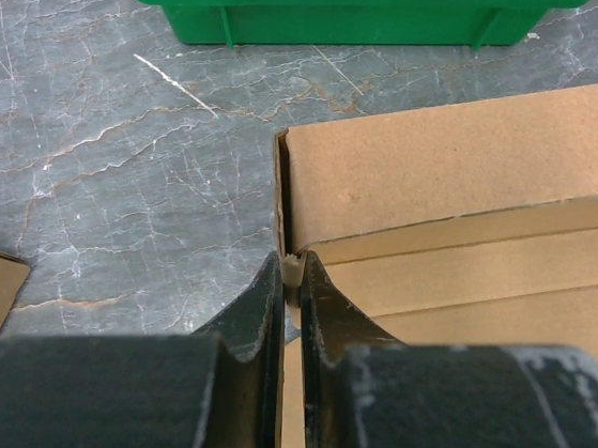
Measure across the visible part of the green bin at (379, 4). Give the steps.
Actual size ≈ 22.7 cm
Edge pixels: (138, 0), (587, 0)
Size in the image = 587 - 138 = 449 px
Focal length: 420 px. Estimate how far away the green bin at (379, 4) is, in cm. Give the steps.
Distance from the camera = focal length × actual size / size in the image = 420 × 22.7 / 449 = 21.2 cm
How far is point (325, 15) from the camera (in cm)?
23.2
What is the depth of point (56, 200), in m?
0.23
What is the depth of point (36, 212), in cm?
23.2
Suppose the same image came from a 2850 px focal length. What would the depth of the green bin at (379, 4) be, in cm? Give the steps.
Distance from the camera = focal length × actual size / size in the image = 2850 × 22.7 / 449 = 144.1 cm
